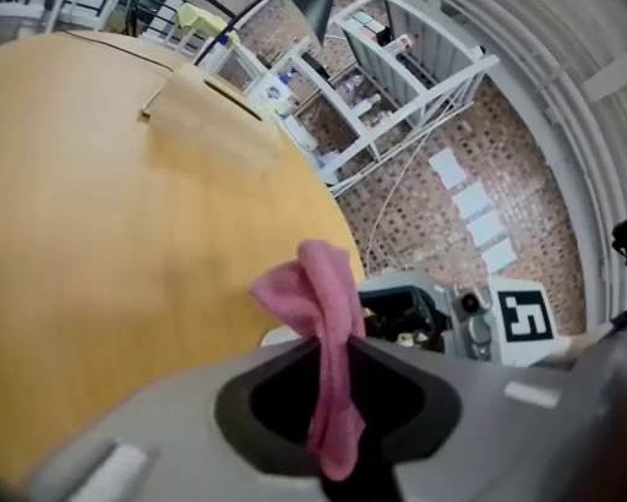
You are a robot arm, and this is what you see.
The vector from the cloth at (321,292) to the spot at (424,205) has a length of 1465mm.
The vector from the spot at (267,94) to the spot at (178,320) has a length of 567mm.
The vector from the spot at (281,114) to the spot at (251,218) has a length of 1311mm.
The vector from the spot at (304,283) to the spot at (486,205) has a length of 1618mm.
